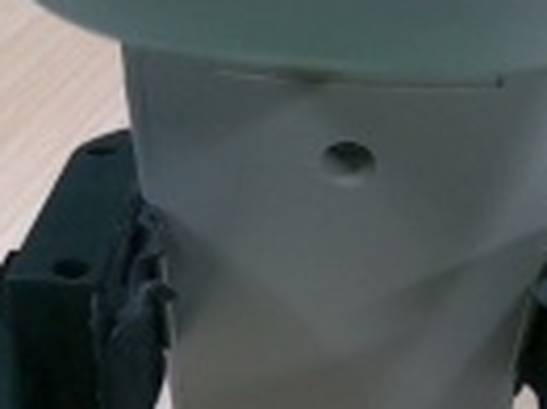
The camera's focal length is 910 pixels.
Q1. Looking at this photo, is point (6,22) or point (524,156) farther from where the picture was taken? Answer in JSON.
A1. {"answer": "point (6,22)"}

Q2. Looking at this photo, is point (14,127) or point (281,365) farther from where the picture was taken? Answer in JSON.
A2. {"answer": "point (14,127)"}

Q3. Estimate depth: point (48,277). Use mm. Answer in JSON.
A3. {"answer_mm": 74}

Q4. is point (327,118) further away than 110 mm from cam
Answer in JSON.
A4. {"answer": false}

Q5. Estimate the distance between the camera and point (235,206). Use mm. Answer in JSON.
A5. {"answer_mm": 81}

